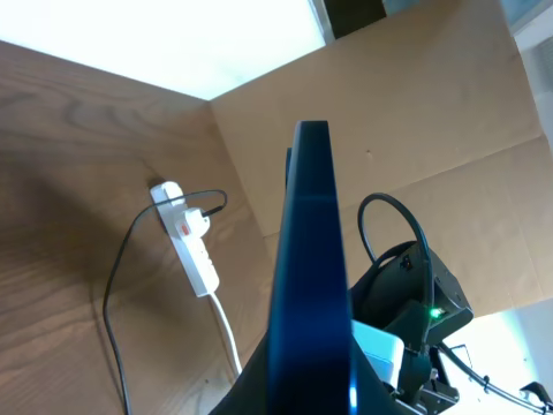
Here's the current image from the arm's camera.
the surface at (244, 97) vs the socket at (189, 238) farther: the surface at (244, 97)
the surface at (106, 131) range from camera: 60.2 cm
distance from camera to the surface at (51, 356): 39.1 cm
